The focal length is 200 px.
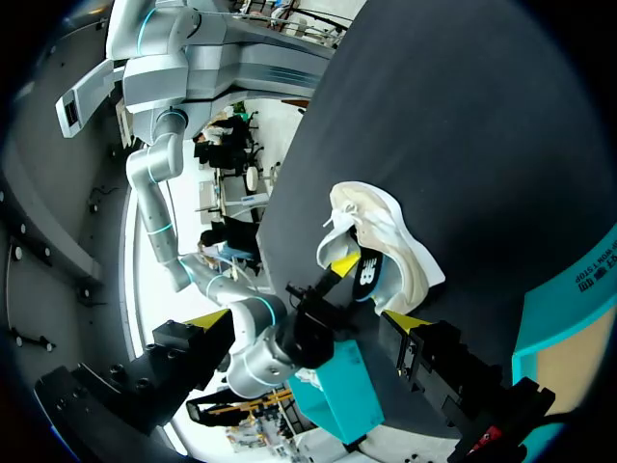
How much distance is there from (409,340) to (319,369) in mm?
443

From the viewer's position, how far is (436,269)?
0.267 metres

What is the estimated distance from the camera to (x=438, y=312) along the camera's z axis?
0.278 m

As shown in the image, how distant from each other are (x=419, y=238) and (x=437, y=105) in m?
0.226

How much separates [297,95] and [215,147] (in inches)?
113.06

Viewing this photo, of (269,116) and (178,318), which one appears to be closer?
(178,318)

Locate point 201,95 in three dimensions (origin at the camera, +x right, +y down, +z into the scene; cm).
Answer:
(-36.9, -49.5, 52.0)

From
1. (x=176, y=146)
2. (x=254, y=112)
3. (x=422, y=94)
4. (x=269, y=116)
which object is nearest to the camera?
(x=422, y=94)

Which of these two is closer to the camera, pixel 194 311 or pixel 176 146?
pixel 176 146

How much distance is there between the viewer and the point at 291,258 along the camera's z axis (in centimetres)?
79.0

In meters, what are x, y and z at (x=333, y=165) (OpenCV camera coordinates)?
(0.066, -0.178, 0.486)

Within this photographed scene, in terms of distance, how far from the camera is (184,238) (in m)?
3.118

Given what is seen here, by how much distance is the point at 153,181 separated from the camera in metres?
0.460

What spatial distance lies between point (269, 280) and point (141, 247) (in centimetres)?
304.2

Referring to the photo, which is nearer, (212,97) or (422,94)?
(422,94)

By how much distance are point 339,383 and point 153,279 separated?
132.54 inches

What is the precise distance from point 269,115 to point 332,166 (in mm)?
3053

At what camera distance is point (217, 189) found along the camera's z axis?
344.6 centimetres

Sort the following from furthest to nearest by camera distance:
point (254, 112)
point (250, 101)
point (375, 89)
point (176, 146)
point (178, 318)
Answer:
point (250, 101)
point (254, 112)
point (178, 318)
point (176, 146)
point (375, 89)

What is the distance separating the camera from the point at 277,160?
2753 mm

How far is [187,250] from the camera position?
306.1cm

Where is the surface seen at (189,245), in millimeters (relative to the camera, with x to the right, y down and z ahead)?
(-2026, 153, 3112)

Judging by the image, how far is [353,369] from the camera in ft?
1.445
